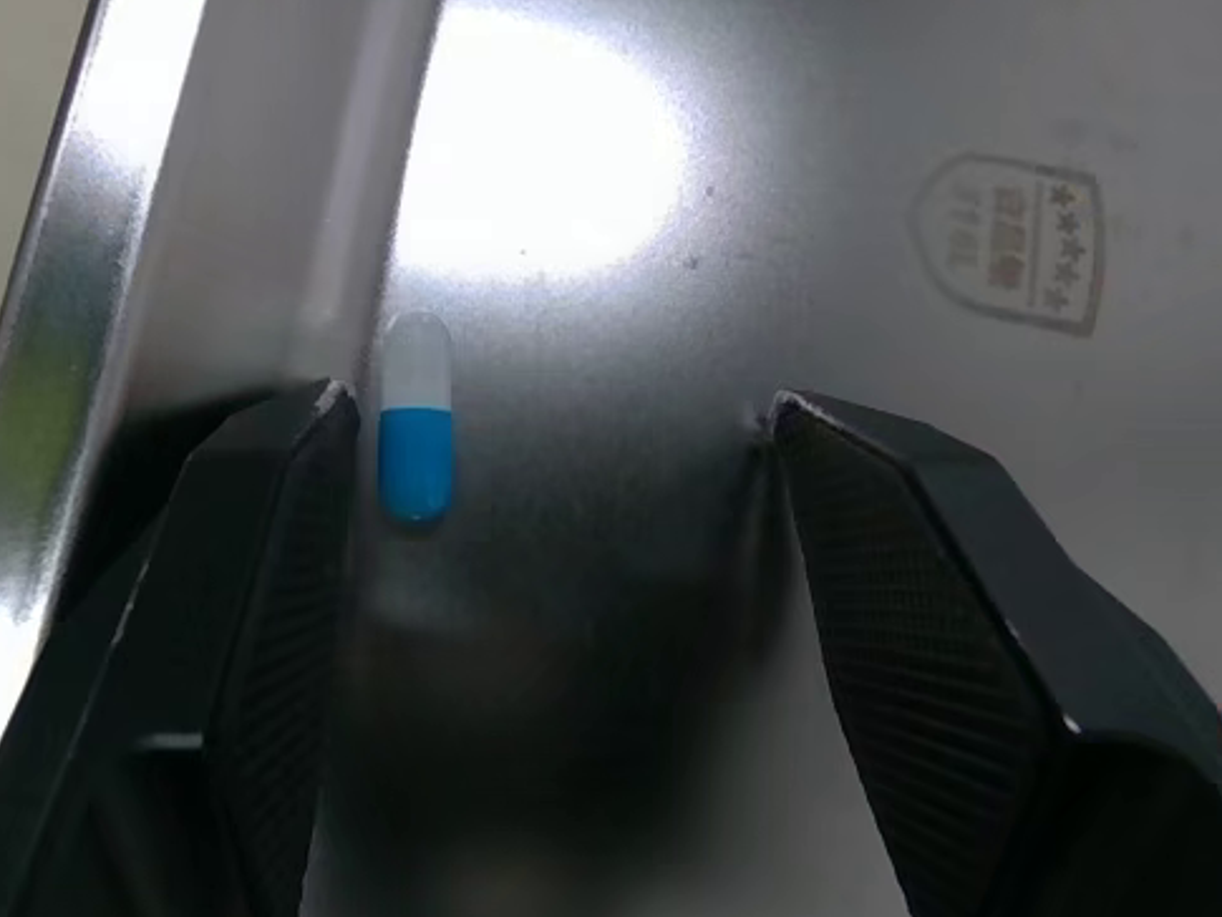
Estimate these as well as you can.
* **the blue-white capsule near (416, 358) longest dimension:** 0.023 meters
